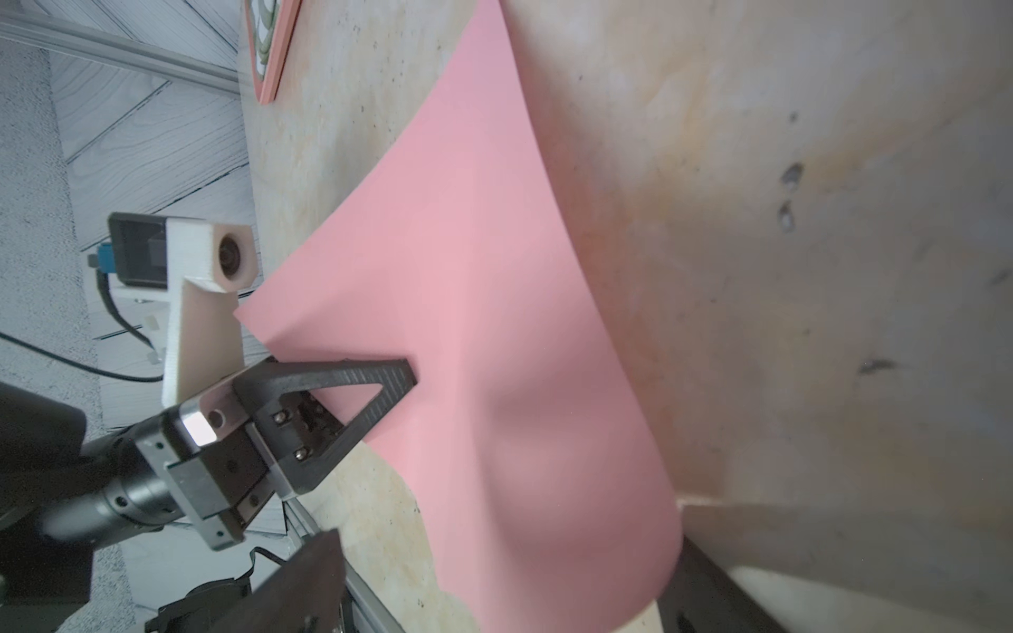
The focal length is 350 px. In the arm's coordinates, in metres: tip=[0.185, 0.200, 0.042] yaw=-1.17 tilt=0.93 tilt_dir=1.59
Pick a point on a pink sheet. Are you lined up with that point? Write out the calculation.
Pink sheet: pixel (438, 271)
Spot straight below the gripper: (581, 491)
Gap right in the picture: about -0.075 m
Gap up in the picture: about 0.067 m
Picture right, in the arm's axes = (cos(yaw), sin(yaw)) = (cos(-1.17), sin(-1.17)) = (0.390, -0.921)
Picture up, in the arm's axes = (-sin(yaw), cos(yaw)) = (0.921, 0.390)
Move = gap right * picture right + gap up * picture up = -0.075 * (0.390, -0.921) + 0.067 * (0.921, 0.390) = (0.032, 0.095) m
Goal = tip + move = (0.185, 0.200) + (0.032, 0.095) = (0.217, 0.295) m
Length of the move = sqrt(0.032^2 + 0.095^2) = 0.100 m
Lined up (within 0.02 m)? 0.100 >= 0.02, so no
